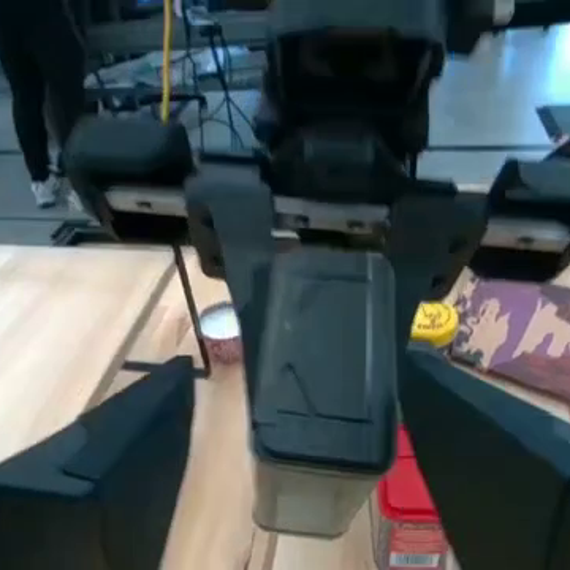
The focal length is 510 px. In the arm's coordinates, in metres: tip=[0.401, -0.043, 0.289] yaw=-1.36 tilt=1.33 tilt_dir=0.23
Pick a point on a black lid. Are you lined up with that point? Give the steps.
Black lid: pixel (323, 414)
Where the gripper would land if lowered vertically: (303, 386)
Gap right in the image ≈ 0.004 m
Gap up in the image ≈ -0.006 m
Image right, in the arm's axes = (cos(yaw), sin(yaw)) = (cos(-1.36), sin(-1.36)) = (0.209, -0.978)
Image up, in the arm's axes = (-sin(yaw), cos(yaw)) = (0.978, 0.209)
Move = gap right * image right + gap up * image up = 0.004 * (0.209, -0.978) + (-0.006) * (0.978, 0.209) = (-0.005, -0.005) m
Target = tip + move = (0.401, -0.043) + (-0.005, -0.005) = (0.396, -0.048) m
Length of the move = sqrt((-0.005)^2 + (-0.005)^2) = 0.007 m
Lined up (within 0.02 m)? 0.007 < 0.02, so yes
